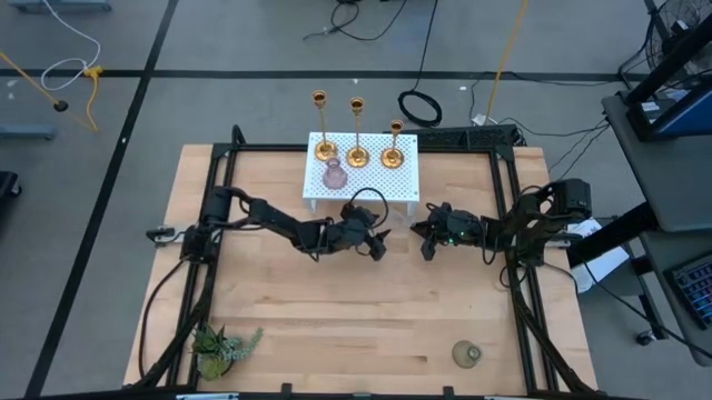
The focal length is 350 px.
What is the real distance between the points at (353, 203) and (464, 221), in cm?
30.6
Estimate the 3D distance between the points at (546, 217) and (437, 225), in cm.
27.9
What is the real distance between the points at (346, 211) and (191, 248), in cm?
41.2
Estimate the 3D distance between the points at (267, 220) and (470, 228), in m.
0.478
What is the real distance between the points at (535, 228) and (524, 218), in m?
0.126
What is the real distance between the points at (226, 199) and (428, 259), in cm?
54.6
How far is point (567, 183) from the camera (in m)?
0.692
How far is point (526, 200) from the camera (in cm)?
74.6
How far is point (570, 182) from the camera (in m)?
0.690
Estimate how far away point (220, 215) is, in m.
0.707
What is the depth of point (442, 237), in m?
0.976
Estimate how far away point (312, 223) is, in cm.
88.1
